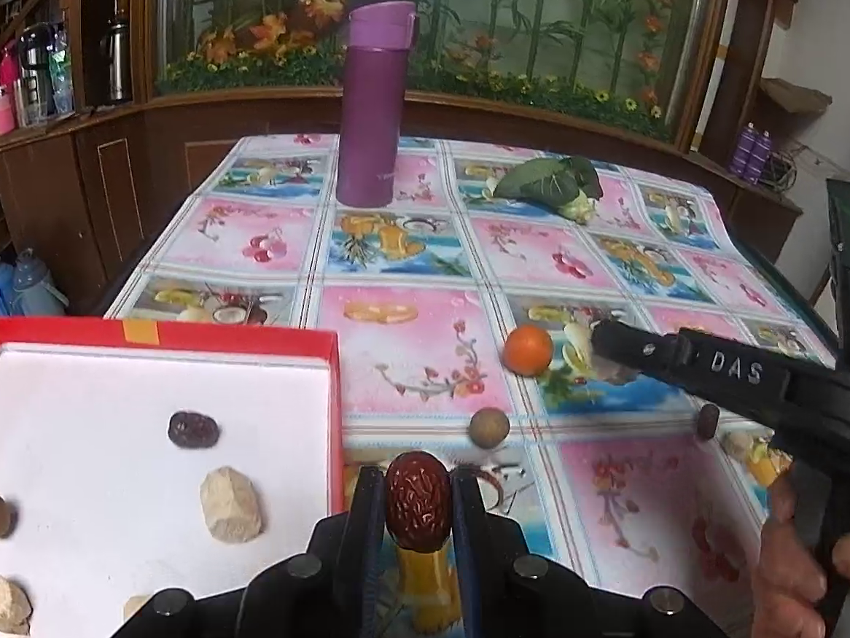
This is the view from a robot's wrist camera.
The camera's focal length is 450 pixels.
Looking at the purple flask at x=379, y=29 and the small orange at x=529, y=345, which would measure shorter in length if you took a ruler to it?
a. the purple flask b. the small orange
b

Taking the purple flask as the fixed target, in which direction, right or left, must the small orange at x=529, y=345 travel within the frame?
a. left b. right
a

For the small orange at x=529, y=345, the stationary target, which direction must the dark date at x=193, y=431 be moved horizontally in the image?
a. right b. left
a

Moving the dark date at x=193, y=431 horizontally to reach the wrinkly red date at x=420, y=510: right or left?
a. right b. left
a

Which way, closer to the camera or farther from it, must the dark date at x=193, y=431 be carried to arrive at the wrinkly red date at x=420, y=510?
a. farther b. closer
b

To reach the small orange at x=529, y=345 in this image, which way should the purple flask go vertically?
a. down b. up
a

